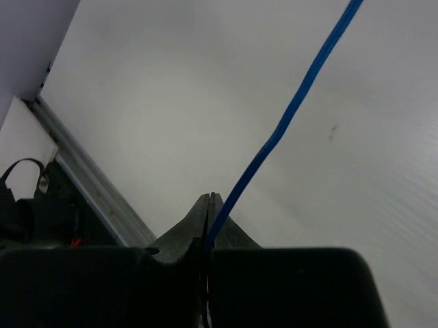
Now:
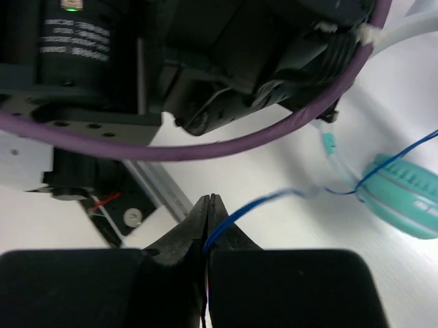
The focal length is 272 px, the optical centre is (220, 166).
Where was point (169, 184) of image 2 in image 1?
[131, 216]
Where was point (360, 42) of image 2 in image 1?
moved
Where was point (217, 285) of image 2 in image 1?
on the gripper
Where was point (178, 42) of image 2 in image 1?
out of view
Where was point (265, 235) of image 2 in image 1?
hidden
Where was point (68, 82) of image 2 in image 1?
moved
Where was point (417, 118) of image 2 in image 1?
out of view
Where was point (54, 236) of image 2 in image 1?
hidden
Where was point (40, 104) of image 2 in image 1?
moved
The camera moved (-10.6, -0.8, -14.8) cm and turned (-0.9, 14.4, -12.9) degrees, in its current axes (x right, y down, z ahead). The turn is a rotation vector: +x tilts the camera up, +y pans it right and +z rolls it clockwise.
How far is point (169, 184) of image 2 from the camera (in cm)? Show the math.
Same point in image 1: (131, 216)
Lens distortion: small
Corrected for the turn = (131, 216) rotated by (0.9, -14.4, 12.9) degrees = (37, 186)
Parallax in x = 37 - 169 = -132 px
Pixels from centre = 37 - 220 = -183 px
Depth = (focal length * move right - pixels from centre * move ahead) / parallax = (272 * (-10.6) - (-183) * (-14.8)) / (-132) = (-2883.2 - 2708.4) / (-132) = -5591.6 / (-132) = 42.4 cm
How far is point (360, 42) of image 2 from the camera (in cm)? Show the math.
Same point in image 1: it moved, so can't triangulate
Depth by eye ~ 11.1 cm
